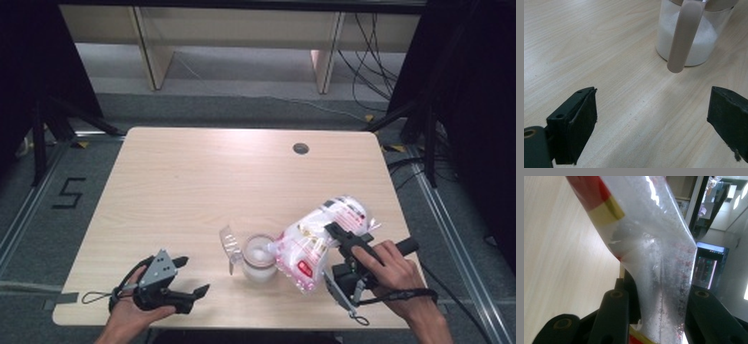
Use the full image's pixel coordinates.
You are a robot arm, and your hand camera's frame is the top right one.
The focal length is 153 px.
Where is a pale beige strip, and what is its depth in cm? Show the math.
Pixel: (684, 38)
Endpoints: (674, 33), (694, 39)
Span in pixels = sqrt((694 - 674)^2 + (39 - 33)^2) = 21 px
Physical span: about 1.8 cm
Distance = focal length * physical span / span in pixels = 153 * 1.8 / 21 = 13.1 cm
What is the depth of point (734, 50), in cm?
22.8
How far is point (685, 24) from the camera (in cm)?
12.6
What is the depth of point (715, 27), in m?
0.16
